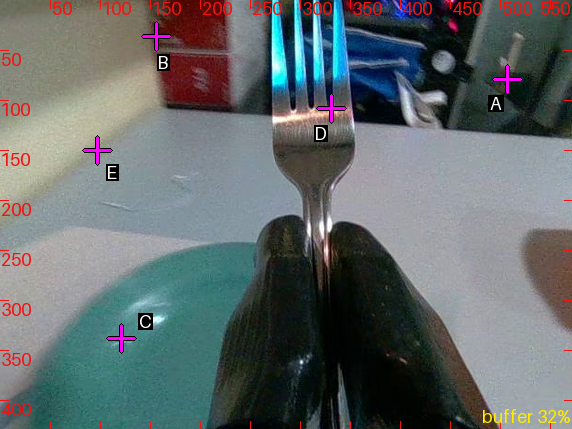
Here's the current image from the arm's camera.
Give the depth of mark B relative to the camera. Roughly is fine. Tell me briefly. 68 centimeters or so.
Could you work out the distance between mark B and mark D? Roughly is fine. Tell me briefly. Roughly 68 centimeters in a straight line.
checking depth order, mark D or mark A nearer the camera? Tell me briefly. It's mark D.
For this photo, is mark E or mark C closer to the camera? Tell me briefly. Looks like mark C.
